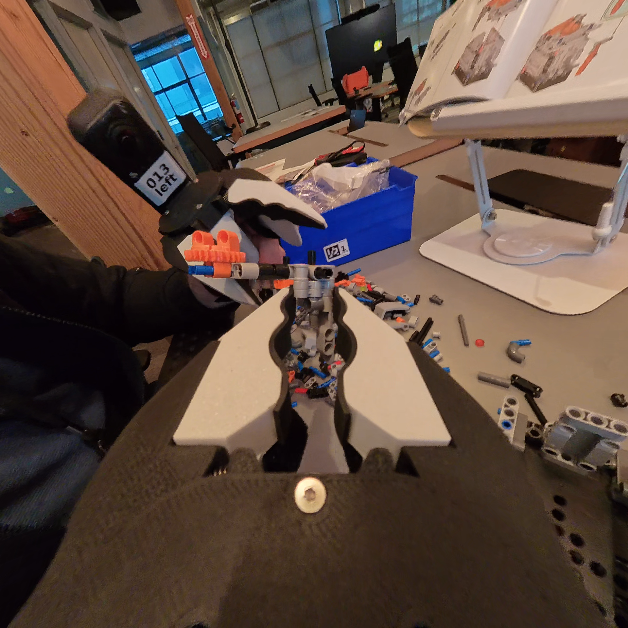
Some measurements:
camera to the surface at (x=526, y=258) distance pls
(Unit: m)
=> 0.332
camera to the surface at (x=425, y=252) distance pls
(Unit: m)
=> 0.411
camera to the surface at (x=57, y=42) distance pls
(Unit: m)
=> 2.894
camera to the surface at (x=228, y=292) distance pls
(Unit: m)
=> 0.178
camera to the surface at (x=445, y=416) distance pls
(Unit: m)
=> 0.069
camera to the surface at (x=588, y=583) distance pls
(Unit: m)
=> 0.131
